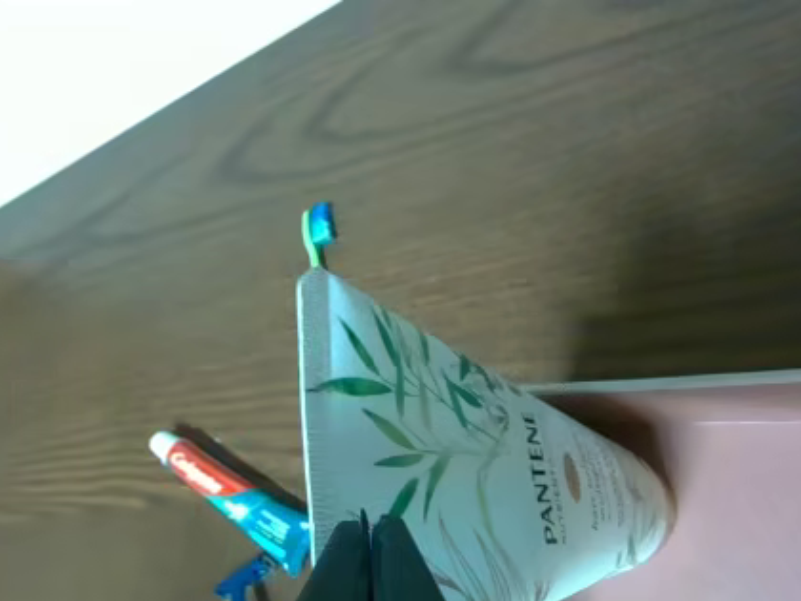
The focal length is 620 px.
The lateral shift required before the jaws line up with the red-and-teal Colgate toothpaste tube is 0.06 metres to the left.
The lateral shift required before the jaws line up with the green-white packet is 0.04 metres to the right.
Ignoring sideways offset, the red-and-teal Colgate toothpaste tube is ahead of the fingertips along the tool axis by 0.21 metres.
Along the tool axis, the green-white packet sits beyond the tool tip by 0.04 metres.
